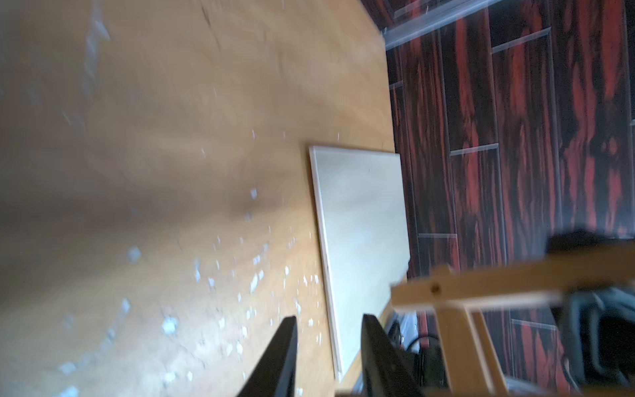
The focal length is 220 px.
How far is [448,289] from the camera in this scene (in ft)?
0.490

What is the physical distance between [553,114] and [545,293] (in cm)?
62.9

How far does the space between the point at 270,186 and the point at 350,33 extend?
0.409m

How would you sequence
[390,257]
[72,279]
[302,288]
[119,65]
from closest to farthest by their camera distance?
[72,279] < [119,65] < [302,288] < [390,257]

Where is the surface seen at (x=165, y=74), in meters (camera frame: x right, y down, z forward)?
(-0.111, -0.085, 0.170)

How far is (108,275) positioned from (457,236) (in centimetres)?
73.4

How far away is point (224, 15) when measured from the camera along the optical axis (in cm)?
21.6

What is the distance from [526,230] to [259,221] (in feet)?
2.209

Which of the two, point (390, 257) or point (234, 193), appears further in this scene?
point (390, 257)

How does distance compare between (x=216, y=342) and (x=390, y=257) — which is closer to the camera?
(x=216, y=342)

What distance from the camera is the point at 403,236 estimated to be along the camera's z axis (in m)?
0.688

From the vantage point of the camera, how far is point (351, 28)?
1.578ft

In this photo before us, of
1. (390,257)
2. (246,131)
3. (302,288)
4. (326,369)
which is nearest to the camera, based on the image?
(246,131)

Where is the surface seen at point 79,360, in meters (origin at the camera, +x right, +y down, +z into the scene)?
(-0.128, 0.081, 0.124)

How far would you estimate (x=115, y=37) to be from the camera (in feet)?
0.485

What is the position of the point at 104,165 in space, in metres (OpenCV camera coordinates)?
(-0.127, -0.018, 0.139)

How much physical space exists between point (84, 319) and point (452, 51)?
0.819 metres

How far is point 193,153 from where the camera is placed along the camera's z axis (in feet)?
0.600

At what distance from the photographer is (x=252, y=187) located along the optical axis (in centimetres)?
22.9

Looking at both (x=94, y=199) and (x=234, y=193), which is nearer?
(x=94, y=199)

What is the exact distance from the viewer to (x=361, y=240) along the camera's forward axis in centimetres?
43.0

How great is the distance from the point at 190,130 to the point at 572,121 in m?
0.754

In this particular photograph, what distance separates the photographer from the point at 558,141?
50.1 centimetres
